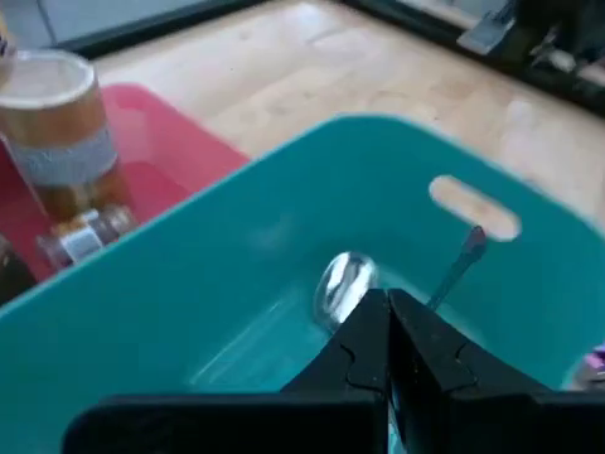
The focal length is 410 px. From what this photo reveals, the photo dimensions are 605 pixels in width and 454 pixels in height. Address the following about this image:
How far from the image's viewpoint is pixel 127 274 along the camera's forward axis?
7.03 inches

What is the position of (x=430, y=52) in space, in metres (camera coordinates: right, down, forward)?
(0.195, -0.265, 0.603)

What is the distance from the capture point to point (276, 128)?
43.7cm

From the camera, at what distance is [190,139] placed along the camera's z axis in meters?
0.323

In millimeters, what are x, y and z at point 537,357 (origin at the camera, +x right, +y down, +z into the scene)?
(142, 79, 231)

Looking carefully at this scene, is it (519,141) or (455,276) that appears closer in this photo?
(455,276)

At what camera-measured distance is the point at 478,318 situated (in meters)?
0.268

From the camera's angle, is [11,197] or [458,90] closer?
[11,197]

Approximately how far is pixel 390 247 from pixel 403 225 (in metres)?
0.024

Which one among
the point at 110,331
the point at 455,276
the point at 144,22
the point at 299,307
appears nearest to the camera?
the point at 110,331

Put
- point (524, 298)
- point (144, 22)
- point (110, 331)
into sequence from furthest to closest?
point (144, 22), point (524, 298), point (110, 331)

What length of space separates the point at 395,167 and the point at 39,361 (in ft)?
0.682

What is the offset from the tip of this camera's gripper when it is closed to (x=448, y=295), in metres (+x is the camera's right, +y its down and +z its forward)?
(0.083, 0.029, 0.175)

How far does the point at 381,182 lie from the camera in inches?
10.61

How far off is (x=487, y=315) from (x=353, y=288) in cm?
9.2

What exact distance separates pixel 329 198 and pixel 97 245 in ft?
0.490

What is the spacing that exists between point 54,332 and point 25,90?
0.153 meters

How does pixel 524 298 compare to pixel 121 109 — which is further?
pixel 121 109

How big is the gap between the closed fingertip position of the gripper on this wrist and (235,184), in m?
0.115

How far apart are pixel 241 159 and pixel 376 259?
12.3cm

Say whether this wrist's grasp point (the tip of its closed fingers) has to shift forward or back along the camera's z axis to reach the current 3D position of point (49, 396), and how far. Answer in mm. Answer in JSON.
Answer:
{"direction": "forward", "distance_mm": 69}

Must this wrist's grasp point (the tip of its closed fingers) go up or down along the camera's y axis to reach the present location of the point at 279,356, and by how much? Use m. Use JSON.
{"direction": "down", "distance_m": 0.065}

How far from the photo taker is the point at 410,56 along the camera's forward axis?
1.919ft

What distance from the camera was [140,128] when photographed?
35.8 cm

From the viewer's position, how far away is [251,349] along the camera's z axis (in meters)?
0.272

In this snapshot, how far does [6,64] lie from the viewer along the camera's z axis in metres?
0.254

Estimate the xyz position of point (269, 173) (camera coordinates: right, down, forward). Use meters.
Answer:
(-0.017, -0.028, 0.218)
